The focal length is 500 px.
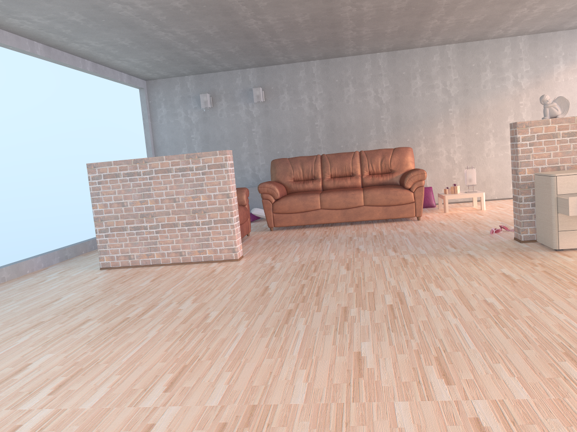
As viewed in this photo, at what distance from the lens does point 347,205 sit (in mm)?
6450

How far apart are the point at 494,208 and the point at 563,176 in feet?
10.1

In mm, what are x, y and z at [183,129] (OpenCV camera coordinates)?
(-1763, -1468, 8427)

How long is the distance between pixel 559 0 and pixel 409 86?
2434 mm

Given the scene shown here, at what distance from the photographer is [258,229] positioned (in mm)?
6993

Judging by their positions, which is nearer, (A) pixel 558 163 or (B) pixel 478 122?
(A) pixel 558 163

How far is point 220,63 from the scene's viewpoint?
7.60 metres

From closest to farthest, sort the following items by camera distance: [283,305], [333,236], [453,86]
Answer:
[283,305] → [333,236] → [453,86]

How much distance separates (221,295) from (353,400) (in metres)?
1.86

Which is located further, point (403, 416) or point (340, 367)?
point (340, 367)

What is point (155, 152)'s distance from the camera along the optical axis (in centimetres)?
854

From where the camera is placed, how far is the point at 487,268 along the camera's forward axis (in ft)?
11.9

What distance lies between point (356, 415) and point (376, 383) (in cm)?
26

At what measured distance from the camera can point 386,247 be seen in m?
4.75

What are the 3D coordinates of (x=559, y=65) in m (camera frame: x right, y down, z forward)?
(4.09, -2.27, 7.53)

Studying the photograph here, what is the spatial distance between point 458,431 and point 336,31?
560 centimetres

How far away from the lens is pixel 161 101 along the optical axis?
8.43 m

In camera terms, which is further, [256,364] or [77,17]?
[77,17]

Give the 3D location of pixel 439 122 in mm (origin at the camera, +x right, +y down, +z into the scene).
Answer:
(2380, -1476, 7860)

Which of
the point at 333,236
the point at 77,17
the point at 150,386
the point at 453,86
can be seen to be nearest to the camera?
the point at 150,386

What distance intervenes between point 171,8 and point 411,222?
12.1 ft

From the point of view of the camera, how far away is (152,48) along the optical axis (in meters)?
6.31

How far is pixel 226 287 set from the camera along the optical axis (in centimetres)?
376
